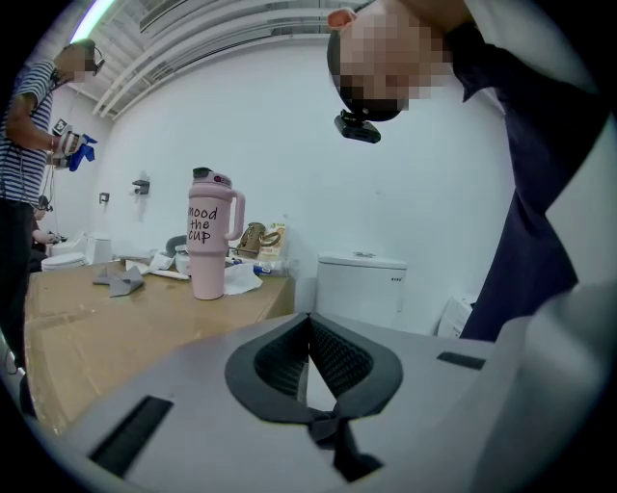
Between point (192, 223) and point (411, 199), the object deeper in the scene is point (411, 199).
Looking through the camera, point (245, 259) is about 49 centimetres away.
From the lens, point (331, 328) is about 8 centimetres away.
As the crow flies, point (192, 223) to point (245, 259) is 28 centimetres.
Along the camera's viewing axis, point (328, 187) is 71 centimetres out.
The depth of point (326, 132) minus the depth of point (240, 215) comes out to 42 centimetres.
The segment joining point (411, 199) and point (328, 187) has a length of 47 centimetres.
